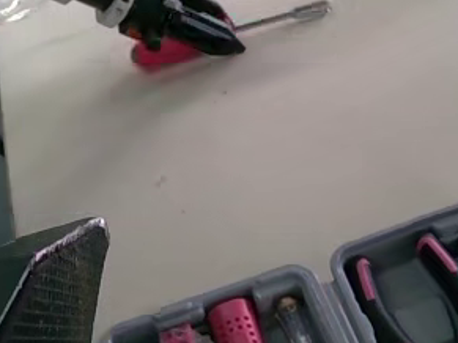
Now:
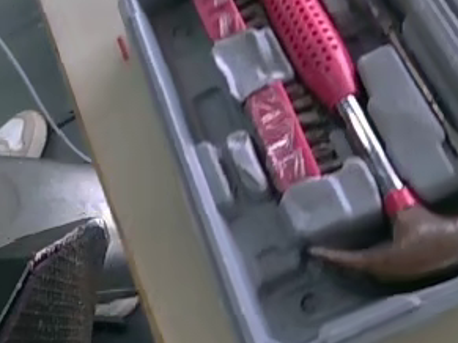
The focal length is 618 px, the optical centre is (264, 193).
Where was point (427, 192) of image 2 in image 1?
out of view
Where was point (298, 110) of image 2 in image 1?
out of view
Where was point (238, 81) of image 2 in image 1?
out of view
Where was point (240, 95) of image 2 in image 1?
out of view
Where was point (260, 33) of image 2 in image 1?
out of view
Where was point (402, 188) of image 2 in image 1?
out of view
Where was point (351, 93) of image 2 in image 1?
out of view
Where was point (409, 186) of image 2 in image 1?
out of view
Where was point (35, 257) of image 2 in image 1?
on the gripper
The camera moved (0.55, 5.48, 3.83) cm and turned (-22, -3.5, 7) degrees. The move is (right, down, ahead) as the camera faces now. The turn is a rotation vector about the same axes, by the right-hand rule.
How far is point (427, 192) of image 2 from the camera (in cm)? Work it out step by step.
Same point in image 1: out of view, so can't triangulate
Depth ≈ 22.3 cm
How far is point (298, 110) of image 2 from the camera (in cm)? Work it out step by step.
Same point in image 1: out of view, so can't triangulate
Depth ≈ 25.2 cm
